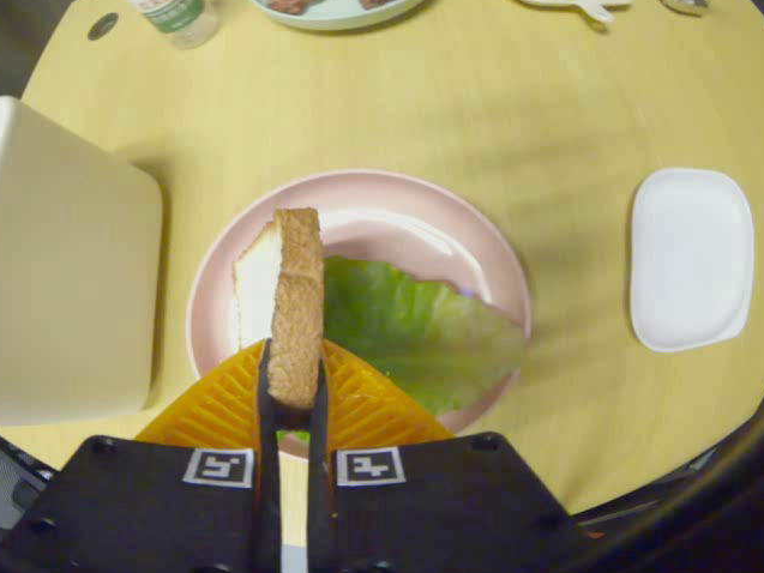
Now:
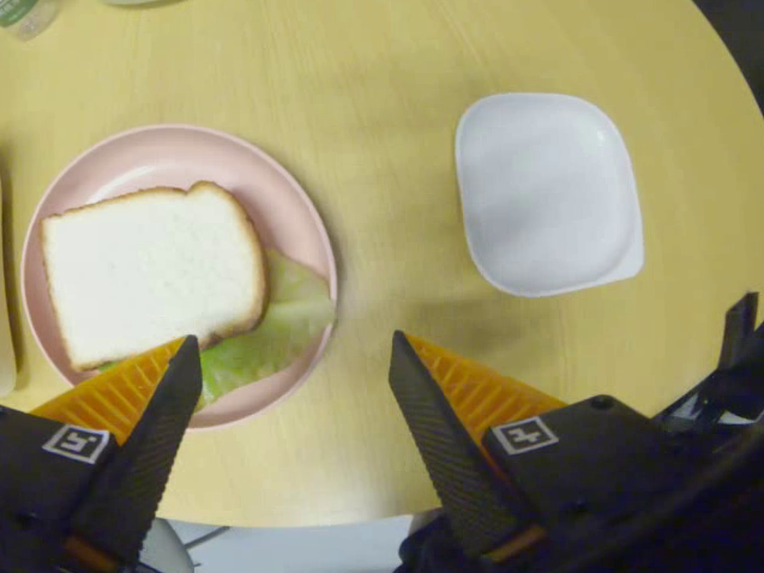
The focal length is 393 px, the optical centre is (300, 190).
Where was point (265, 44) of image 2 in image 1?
[460, 92]
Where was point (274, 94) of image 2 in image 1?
[471, 145]
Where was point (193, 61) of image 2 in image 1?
[386, 100]
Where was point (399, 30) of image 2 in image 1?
[582, 91]
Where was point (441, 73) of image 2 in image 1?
[618, 140]
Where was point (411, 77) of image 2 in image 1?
[594, 141]
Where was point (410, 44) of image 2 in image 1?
[592, 107]
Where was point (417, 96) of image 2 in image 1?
[599, 162]
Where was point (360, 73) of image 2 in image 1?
[550, 133]
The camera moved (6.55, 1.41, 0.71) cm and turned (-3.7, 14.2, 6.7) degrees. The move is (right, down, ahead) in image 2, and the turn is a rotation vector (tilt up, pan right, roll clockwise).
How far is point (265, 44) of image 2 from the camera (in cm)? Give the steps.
Match in image 1: (460, 92)
Lens distortion: too large to triangulate
Depth ≈ 27.7 cm
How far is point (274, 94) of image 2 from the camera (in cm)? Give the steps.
Match in image 1: (471, 145)
Lens distortion: too large to triangulate
Depth ≈ 26.2 cm
